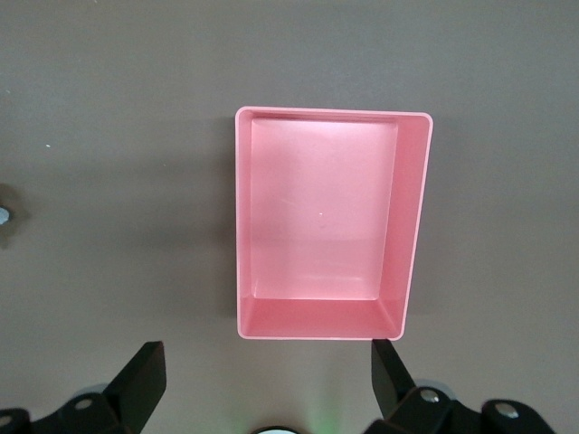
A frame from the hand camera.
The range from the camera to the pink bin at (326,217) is fifty-six centimetres.
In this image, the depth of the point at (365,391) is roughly sixty-five centimetres.
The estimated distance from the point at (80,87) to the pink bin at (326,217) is forty-one centimetres.
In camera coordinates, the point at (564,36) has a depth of forty-nine centimetres.
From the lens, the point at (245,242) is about fifty-two centimetres away.
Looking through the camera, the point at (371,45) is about forty-nine centimetres away.
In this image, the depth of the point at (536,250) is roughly fifty-eight centimetres.
